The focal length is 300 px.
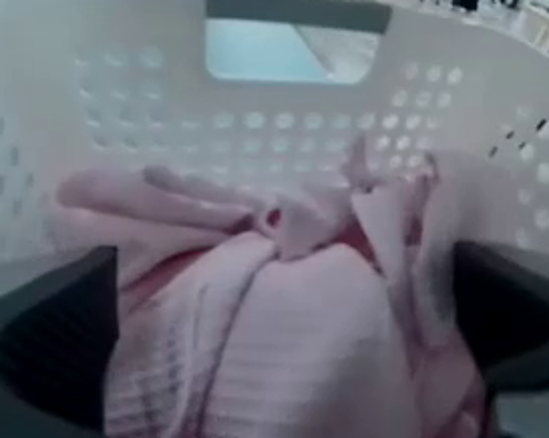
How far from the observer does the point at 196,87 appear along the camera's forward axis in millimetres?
122

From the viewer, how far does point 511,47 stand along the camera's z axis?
11.7 centimetres

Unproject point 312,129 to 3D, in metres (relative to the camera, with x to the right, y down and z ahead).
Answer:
(0.020, -0.045, 0.152)

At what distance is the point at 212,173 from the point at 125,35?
3.30 inches

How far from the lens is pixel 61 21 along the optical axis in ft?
0.283

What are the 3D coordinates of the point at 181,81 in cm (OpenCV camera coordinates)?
(-4.1, -5.7, 11.8)

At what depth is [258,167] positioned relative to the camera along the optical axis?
0.166 meters

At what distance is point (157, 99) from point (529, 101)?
0.187 metres

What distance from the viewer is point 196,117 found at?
13.4cm

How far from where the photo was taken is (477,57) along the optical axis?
5.10 inches

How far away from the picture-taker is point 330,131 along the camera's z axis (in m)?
0.155

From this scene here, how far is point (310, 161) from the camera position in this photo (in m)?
0.169

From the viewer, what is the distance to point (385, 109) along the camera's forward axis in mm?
149

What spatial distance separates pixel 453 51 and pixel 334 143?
0.271 ft

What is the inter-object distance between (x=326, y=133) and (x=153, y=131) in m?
0.089

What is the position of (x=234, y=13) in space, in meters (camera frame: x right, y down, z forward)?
(-0.016, -0.075, 0.095)
